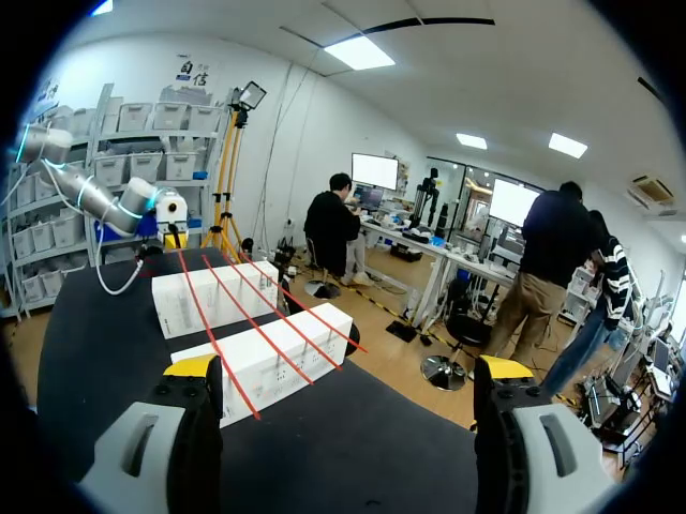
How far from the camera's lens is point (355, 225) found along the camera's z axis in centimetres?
187.6

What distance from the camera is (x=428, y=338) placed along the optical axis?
177.4cm

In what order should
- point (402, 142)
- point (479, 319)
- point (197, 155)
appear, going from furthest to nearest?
point (402, 142)
point (479, 319)
point (197, 155)

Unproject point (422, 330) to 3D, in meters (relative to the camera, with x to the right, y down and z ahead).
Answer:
(0.658, 0.605, 1.870)

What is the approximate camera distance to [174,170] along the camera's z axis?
1.271 metres

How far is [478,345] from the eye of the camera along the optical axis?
3.777ft

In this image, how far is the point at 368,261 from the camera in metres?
3.488

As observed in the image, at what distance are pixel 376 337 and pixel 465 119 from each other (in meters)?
3.523

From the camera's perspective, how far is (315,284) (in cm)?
231.7

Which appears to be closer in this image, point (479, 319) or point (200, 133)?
point (200, 133)

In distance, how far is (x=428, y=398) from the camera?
118.4 centimetres

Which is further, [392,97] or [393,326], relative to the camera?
[392,97]

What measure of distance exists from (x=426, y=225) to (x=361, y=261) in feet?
7.922

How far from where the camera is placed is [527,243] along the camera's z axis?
104.7 centimetres

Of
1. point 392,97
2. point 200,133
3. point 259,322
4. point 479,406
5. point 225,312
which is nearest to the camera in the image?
point 479,406

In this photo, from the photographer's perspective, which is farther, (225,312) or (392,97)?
(392,97)

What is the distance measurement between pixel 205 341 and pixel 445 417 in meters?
1.356

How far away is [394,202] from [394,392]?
14.671ft

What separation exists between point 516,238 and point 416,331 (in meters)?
1.245

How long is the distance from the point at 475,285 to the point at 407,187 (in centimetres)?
350.8

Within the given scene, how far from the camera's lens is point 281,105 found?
7.208 ft

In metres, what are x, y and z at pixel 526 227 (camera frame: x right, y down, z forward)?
(1.073, -0.209, 1.039)

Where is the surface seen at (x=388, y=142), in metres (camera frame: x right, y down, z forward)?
(0.805, -2.412, 4.068)
